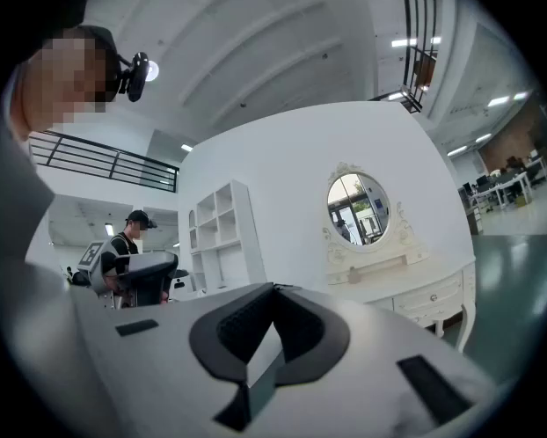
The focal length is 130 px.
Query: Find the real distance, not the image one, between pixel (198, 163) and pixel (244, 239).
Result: approx. 7 ft
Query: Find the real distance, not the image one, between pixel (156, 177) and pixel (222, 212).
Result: approx. 9 ft
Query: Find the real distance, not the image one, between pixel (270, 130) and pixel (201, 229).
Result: approx. 5 ft
